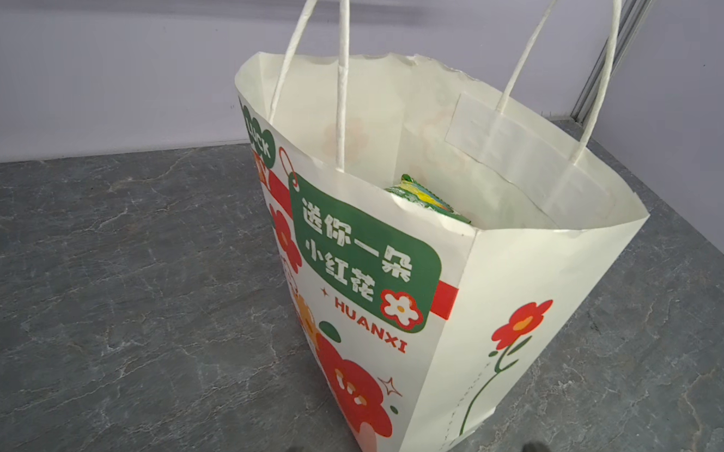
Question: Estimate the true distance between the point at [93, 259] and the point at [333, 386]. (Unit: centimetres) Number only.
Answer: 34.2

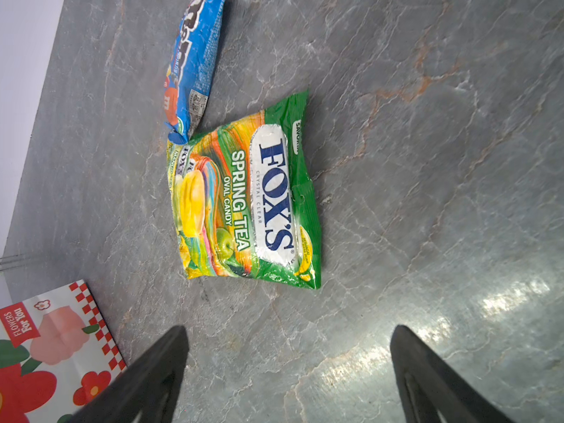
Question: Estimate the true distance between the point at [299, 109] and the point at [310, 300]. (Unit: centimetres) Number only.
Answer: 13.8

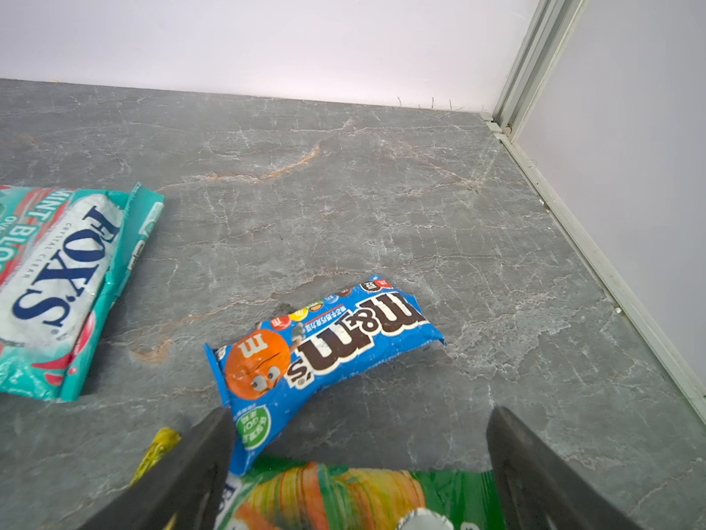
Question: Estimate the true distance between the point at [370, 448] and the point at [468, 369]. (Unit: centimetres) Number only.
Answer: 7.2

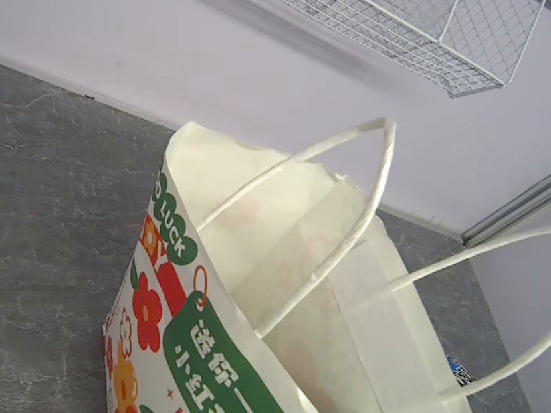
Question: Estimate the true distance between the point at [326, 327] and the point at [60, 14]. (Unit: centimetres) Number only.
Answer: 50.1

